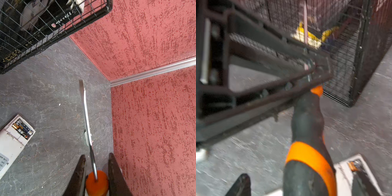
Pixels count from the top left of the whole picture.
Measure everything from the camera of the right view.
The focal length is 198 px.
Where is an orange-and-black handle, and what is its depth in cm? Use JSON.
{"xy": [310, 193], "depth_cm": 8.2}
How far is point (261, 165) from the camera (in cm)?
31.3
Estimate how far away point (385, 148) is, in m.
0.315
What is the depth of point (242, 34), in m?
0.107
